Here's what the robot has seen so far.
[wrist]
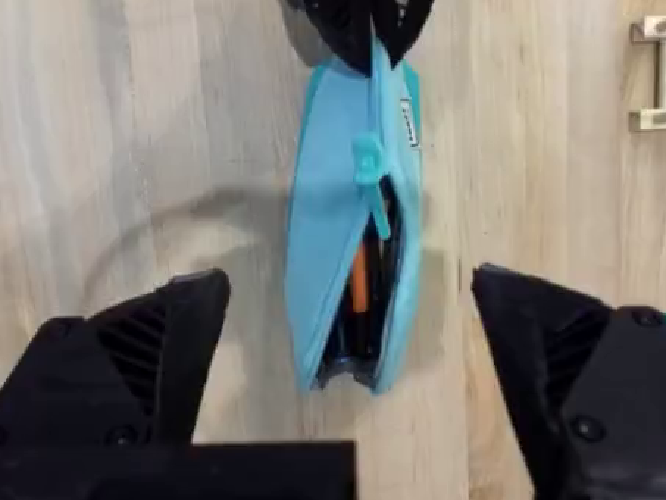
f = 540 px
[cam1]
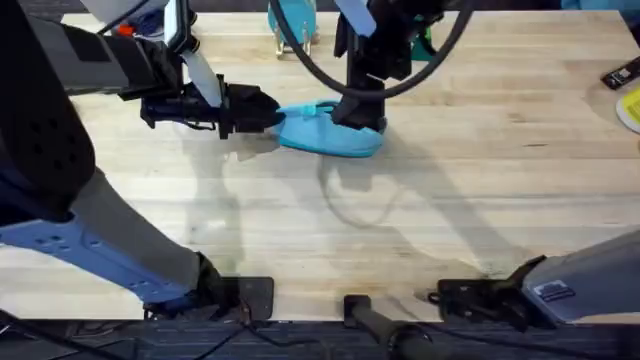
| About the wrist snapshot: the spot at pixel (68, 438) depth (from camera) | 10.9 cm |
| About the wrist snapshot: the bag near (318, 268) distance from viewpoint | 33.3 cm |
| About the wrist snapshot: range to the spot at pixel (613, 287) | 43.6 cm |
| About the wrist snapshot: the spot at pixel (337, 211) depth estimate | 32.7 cm |
